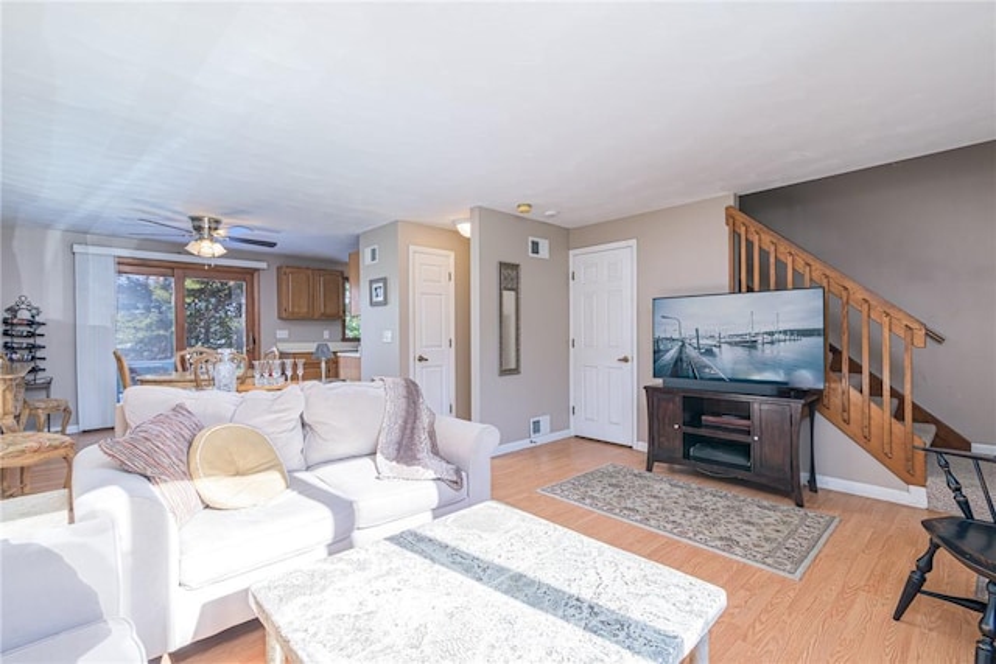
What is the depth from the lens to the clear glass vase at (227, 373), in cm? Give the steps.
Edge pixels: (226, 348), (225, 391)
Real span parallel to the image plane ≈ 31.8 cm
Apparent span = √((226 - 225)² + (391 - 348)²) = 43 px
Focal length ≈ 450 px
Depth = focal length × real span / apparent span = 450 × 31.8 / 43 = 332.8 cm
